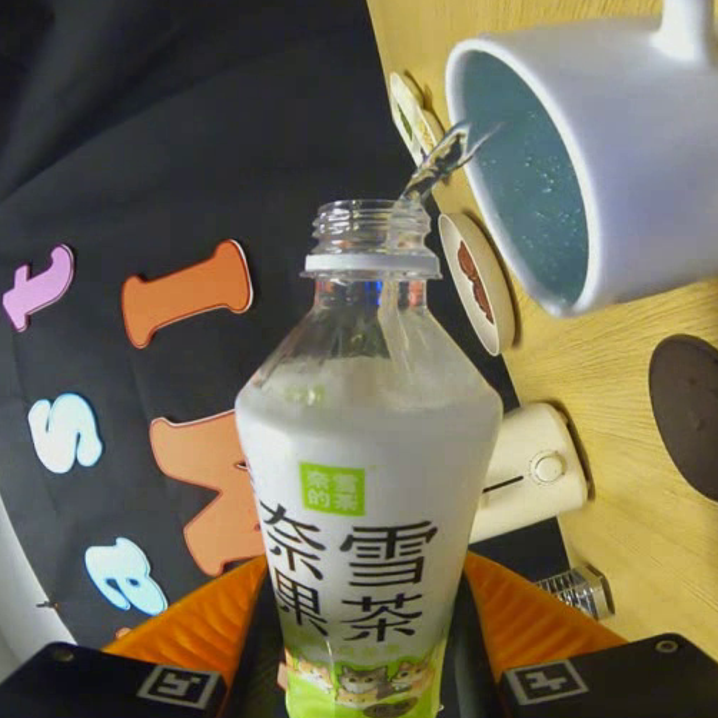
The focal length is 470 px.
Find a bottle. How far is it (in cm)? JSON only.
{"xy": [369, 405], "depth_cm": 8.5}
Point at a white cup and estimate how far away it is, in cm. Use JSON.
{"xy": [668, 172], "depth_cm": 7.5}
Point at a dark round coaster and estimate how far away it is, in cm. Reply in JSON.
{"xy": [705, 412], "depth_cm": 22.2}
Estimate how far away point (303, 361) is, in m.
0.093
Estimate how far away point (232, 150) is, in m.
0.887
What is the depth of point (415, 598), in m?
0.096
